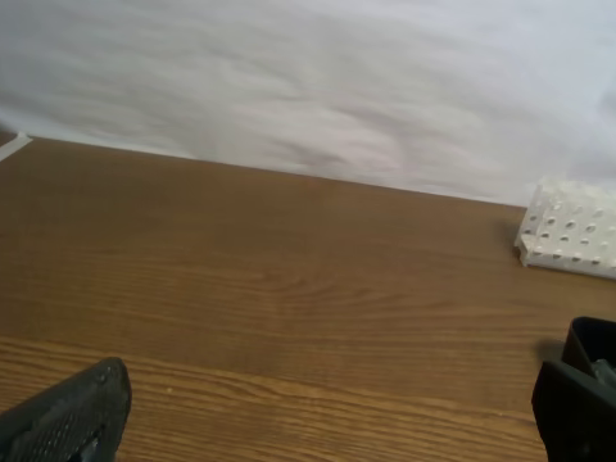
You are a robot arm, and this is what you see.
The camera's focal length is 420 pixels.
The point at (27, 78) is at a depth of 25 in.
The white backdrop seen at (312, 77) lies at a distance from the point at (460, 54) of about 8 in.
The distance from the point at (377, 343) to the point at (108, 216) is 13 in.
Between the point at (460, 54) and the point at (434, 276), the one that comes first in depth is the point at (434, 276).
